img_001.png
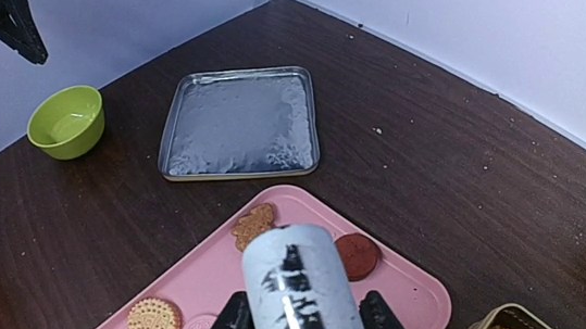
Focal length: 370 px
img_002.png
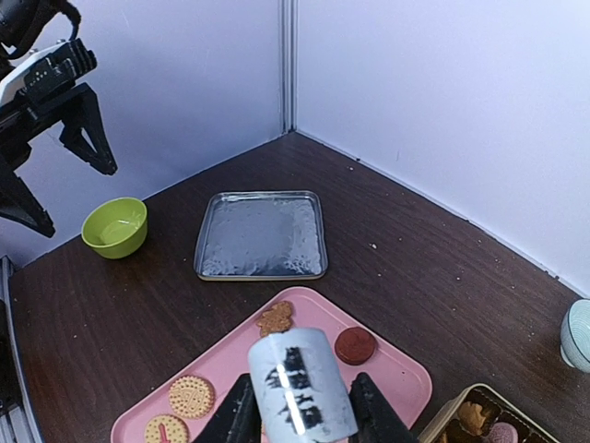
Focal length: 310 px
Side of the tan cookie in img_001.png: left.
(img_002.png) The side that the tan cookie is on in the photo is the left.
